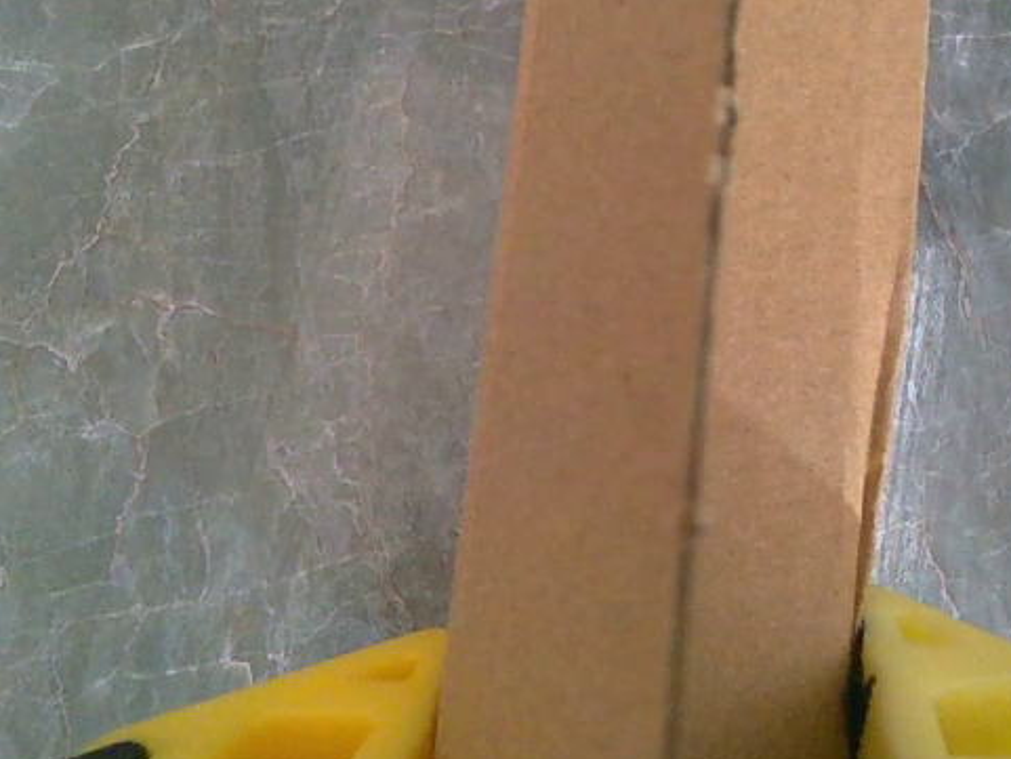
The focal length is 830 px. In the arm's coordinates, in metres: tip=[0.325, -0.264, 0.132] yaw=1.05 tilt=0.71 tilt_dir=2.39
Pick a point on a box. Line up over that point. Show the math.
Box: at (679, 356)
Spot straight below the gripper: (637, 642)
Offset right in the image: about -0.001 m
Offset up in the image: about 0.027 m
Image right, in the arm's axes = (cos(yaw), sin(yaw)) = (cos(1.05), sin(1.05)) = (0.498, 0.867)
Image up, in the arm's axes = (-sin(yaw), cos(yaw)) = (-0.867, 0.498)
Move = offset right * image right + offset up * image up = -0.001 * (0.498, 0.867) + 0.027 * (-0.867, 0.498) = (-0.024, 0.013) m
New position = tip + move = (0.325, -0.264) + (-0.024, 0.013) = (0.301, -0.251) m
Length of the move = sqrt((-0.024)^2 + 0.013^2) = 0.027 m
Lined up before moving (within 0.02 m)? 0.027 >= 0.02, so no
